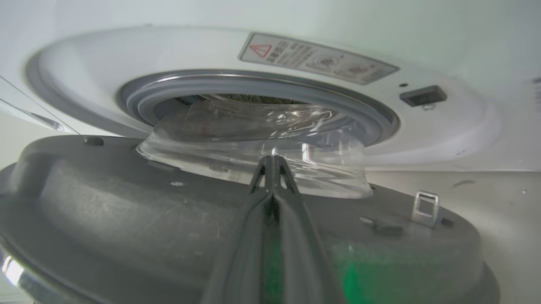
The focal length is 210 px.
For this image, determine the depth of the surface at 488,258. Tell me briefly. About 16.2 in from the camera.
Tell me the distance from the viewpoint to the surface at 476,180. Tell me briefly. The depth is 17.8 in.
need distance the surface at 494,186 to the surface at 488,258
Tell me briefly. About 6.0 in.
